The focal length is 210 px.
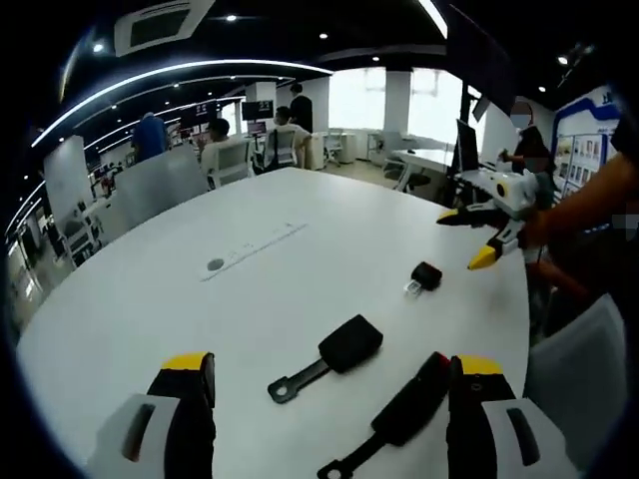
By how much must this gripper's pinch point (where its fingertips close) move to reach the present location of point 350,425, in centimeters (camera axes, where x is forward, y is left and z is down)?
(6.2, -2.1, 13.0)

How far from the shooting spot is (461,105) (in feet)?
2.005

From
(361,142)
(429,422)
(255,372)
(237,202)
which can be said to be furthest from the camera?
(361,142)

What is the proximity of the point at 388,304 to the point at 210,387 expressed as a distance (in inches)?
11.64

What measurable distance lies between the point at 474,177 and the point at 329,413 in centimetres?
95.9

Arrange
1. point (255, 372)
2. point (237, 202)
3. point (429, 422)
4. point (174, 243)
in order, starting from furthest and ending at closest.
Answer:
point (237, 202)
point (174, 243)
point (255, 372)
point (429, 422)

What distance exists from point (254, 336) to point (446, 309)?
309 mm

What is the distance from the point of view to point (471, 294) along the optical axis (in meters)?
0.332

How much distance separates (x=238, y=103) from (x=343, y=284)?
23.215 ft

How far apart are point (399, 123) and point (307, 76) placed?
3017 millimetres

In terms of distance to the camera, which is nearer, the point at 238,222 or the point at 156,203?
the point at 238,222

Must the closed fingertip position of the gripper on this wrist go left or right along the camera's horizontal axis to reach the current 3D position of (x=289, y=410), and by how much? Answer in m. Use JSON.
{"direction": "left", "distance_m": 0.049}

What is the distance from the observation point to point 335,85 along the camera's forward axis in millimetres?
4103

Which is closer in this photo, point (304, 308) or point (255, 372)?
point (255, 372)

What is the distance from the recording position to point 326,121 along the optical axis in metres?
4.700

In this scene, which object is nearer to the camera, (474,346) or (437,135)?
(474,346)

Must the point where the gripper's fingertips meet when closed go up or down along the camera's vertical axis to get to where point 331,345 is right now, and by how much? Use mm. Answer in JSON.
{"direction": "down", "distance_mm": 53}

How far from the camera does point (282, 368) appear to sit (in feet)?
0.774

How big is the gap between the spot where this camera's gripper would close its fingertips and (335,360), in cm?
13.7

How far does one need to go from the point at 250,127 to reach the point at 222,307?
4.014 meters

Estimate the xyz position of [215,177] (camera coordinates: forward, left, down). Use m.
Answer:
(1.822, 1.159, -0.797)

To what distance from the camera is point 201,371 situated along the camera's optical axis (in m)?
0.071

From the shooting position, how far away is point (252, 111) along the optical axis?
9.753 ft

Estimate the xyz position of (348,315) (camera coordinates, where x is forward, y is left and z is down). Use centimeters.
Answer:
(30.8, -3.0, 9.1)

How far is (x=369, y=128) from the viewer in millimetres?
4167

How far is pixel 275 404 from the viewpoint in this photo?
19.6 centimetres

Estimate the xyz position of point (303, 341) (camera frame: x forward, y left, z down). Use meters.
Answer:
(0.271, 0.035, 0.118)
